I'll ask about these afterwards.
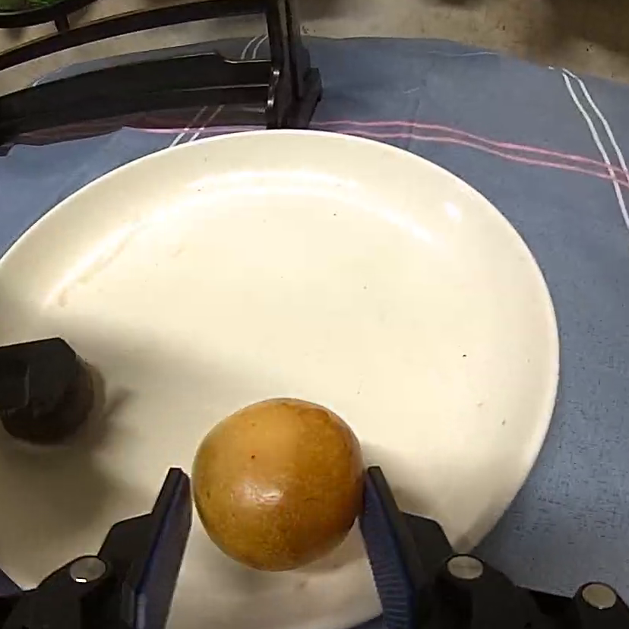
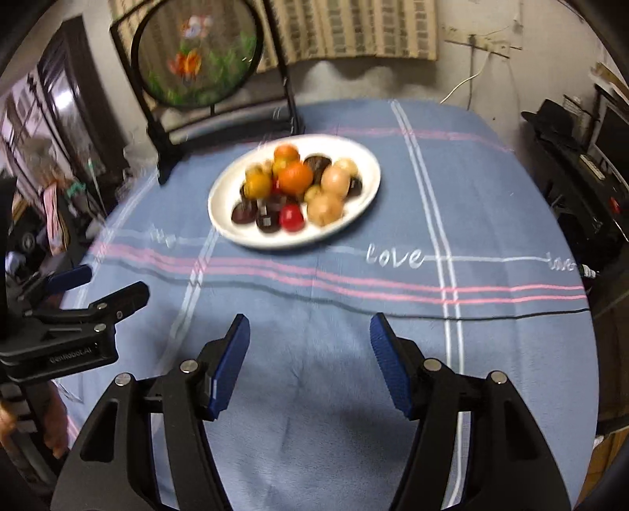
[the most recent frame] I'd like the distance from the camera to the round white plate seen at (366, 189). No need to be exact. 312 mm
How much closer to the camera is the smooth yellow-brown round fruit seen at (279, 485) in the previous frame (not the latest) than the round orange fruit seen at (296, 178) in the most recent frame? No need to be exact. 189 mm
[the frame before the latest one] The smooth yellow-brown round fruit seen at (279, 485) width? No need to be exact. 44 mm
